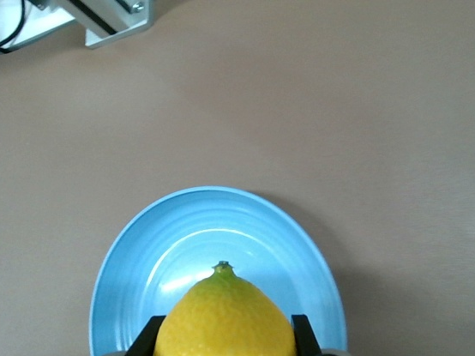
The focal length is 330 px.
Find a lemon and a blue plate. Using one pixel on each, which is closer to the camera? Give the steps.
Lemon: at (225, 355), depth ≈ 11.4 cm
Blue plate: at (195, 227), depth ≈ 25.6 cm
Compare the depths: 11.4 < 25.6
Answer: lemon
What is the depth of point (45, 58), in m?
0.373
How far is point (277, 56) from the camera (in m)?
0.262
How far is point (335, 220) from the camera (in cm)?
22.7
